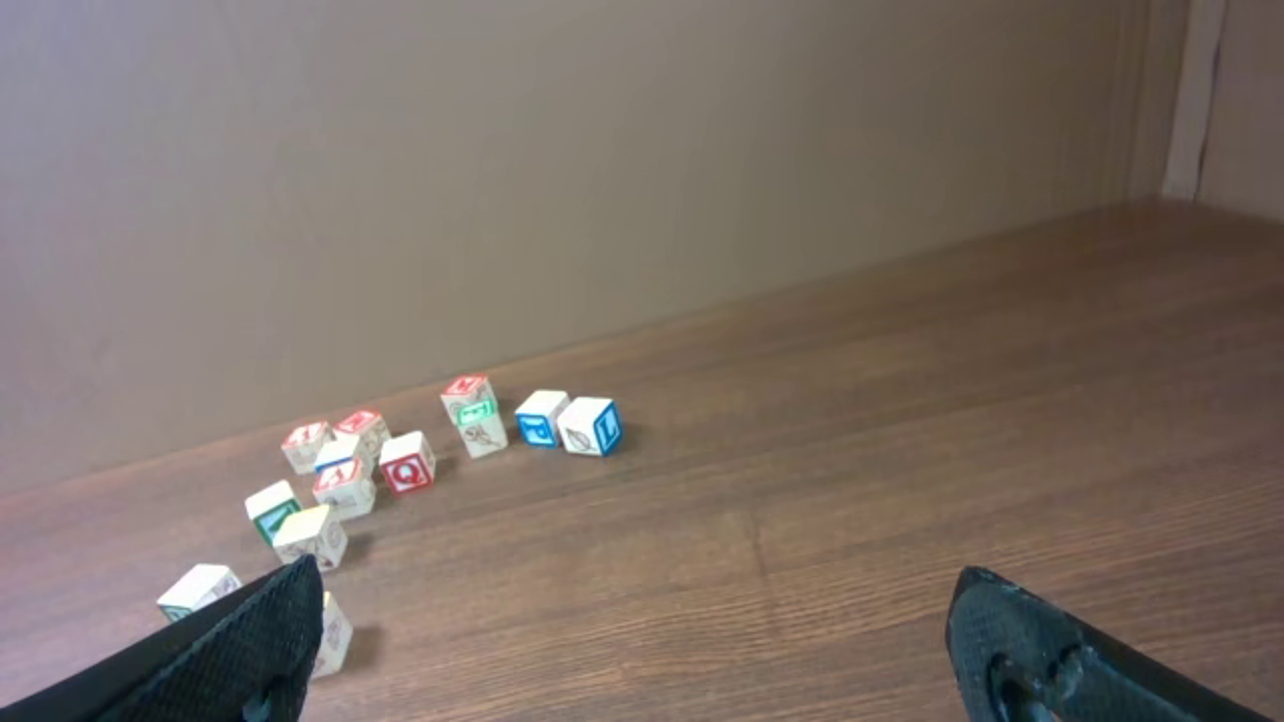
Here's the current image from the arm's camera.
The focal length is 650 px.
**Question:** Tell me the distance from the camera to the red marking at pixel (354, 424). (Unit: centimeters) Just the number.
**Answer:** 52.5

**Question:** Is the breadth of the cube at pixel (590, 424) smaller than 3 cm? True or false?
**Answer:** False.

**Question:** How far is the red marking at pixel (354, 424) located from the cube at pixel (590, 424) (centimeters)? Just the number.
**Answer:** 21.3

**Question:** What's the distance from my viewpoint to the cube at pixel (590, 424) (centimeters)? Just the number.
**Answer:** 44.5

